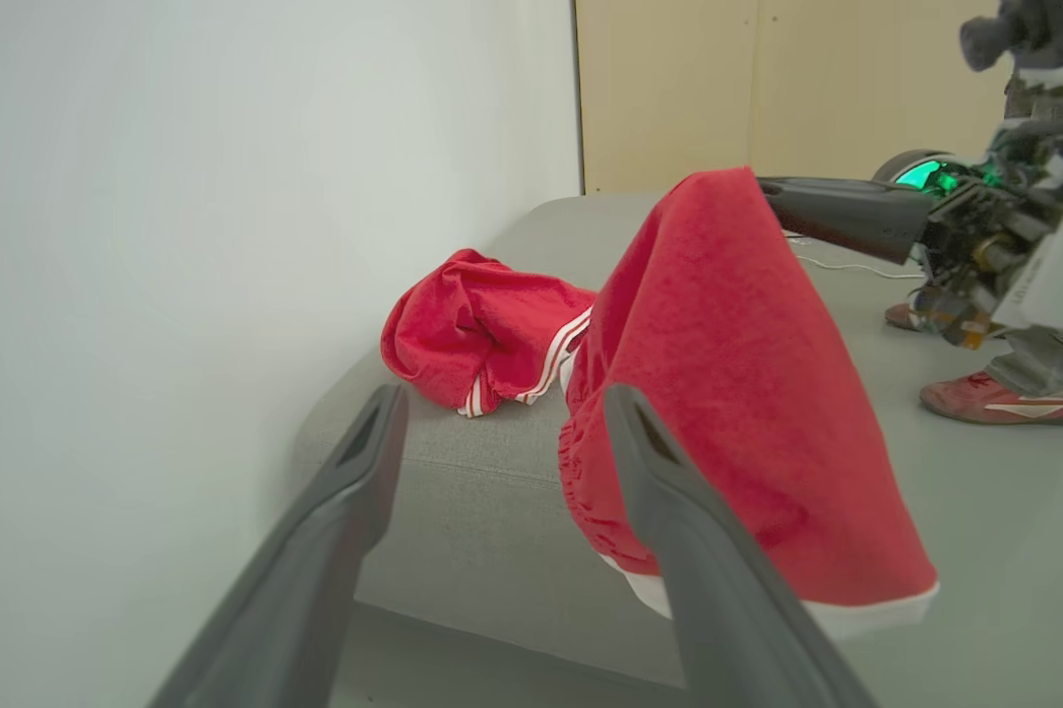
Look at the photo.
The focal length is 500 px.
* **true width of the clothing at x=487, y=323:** 172 mm
